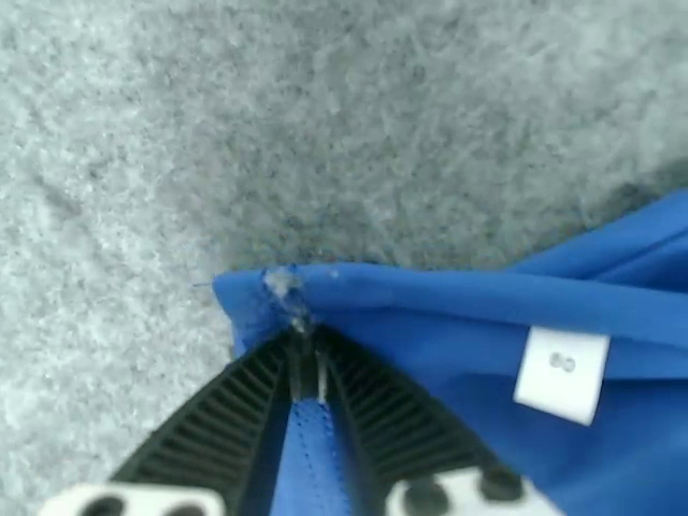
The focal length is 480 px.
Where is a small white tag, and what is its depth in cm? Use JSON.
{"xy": [562, 366], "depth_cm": 10.7}
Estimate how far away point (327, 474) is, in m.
0.122
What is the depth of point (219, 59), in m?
0.106
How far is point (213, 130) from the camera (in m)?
0.111
